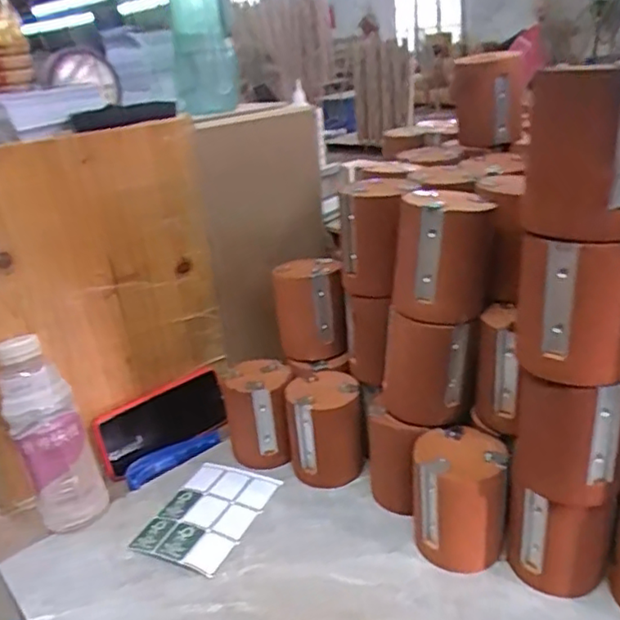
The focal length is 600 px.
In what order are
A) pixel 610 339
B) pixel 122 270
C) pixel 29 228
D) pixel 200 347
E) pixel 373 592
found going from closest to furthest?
pixel 610 339, pixel 373 592, pixel 29 228, pixel 122 270, pixel 200 347

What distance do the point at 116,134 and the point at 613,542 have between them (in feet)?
1.921

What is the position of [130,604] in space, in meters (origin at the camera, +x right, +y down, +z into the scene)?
(-0.155, 0.255, 0.515)

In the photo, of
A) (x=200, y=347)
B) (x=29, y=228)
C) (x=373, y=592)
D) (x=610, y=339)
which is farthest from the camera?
(x=200, y=347)

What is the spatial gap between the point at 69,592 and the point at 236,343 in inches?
14.47

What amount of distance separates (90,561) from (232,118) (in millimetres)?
499

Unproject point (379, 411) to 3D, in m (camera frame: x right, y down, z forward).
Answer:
(0.068, 0.098, 0.576)

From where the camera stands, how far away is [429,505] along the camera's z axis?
1.687 ft

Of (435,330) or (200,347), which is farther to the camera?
(200,347)

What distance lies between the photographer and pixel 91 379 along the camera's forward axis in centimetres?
67.1

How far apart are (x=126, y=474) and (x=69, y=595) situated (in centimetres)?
16.0

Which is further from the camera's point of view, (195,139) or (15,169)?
(195,139)

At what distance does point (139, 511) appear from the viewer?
2.036 ft

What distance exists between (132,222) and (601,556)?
0.543 meters

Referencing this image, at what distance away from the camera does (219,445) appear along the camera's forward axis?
72.1 cm

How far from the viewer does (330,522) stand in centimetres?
58.1

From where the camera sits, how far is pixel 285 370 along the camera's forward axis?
67.3 centimetres

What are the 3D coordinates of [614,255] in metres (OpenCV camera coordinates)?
(0.186, -0.033, 0.363)

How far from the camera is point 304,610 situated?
0.491 metres

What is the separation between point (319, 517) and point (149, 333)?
0.290 m

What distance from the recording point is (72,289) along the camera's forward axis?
24.65 inches

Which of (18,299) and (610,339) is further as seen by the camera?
(18,299)

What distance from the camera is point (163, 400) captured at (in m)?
0.721
